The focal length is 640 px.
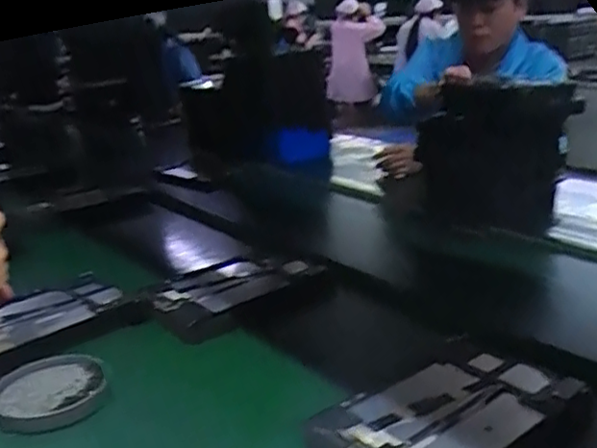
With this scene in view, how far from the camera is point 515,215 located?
1.31 meters

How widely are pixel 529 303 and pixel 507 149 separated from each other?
334mm

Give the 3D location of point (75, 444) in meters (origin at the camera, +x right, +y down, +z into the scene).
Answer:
(-0.224, 0.222, 0.642)

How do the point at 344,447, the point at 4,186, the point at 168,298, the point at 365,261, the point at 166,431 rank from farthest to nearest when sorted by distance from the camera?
the point at 4,186
the point at 365,261
the point at 168,298
the point at 166,431
the point at 344,447

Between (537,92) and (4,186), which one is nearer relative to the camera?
(537,92)

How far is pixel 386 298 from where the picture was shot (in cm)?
100.2

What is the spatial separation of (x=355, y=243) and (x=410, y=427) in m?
0.97

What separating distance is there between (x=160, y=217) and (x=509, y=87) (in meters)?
0.80

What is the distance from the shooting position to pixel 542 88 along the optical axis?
1.17 m

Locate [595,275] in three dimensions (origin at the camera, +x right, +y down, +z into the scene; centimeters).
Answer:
(50.4, 8.7, 107.9)

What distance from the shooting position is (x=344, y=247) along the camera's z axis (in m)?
1.56

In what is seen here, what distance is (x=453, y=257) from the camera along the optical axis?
1090 mm

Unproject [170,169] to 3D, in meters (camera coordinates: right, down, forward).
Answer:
(-0.351, -0.149, 1.754)

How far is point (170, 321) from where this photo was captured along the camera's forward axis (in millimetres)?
860

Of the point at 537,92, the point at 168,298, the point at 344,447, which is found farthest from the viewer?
the point at 537,92

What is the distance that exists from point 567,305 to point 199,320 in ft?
2.09

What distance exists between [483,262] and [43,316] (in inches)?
27.93

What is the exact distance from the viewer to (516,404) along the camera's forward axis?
1.955 ft

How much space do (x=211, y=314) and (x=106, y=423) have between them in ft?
0.77

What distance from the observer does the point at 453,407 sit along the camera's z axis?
1.959 ft

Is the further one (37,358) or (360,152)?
(360,152)

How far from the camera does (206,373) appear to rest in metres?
0.71

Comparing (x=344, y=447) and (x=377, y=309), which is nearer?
(x=344, y=447)
